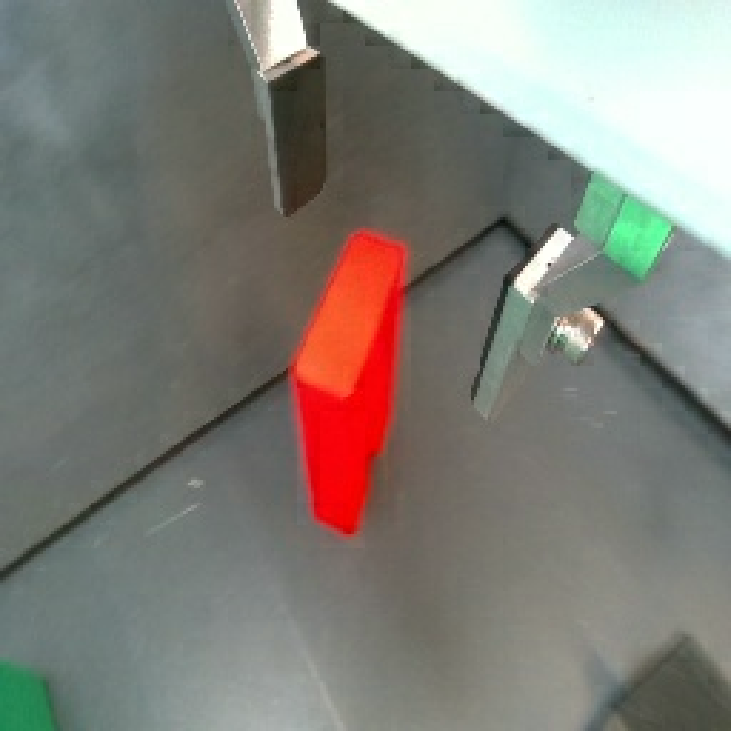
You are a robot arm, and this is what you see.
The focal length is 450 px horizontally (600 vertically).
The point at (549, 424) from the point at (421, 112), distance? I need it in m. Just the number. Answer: 0.176
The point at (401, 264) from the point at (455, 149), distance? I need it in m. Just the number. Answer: 0.163
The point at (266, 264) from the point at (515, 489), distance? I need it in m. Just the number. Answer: 0.174
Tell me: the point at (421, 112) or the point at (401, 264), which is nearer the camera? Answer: point at (401, 264)
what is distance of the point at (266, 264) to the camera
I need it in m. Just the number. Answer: 0.267
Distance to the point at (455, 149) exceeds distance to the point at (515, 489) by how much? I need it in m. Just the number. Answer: 0.068
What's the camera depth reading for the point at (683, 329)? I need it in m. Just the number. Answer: 0.276
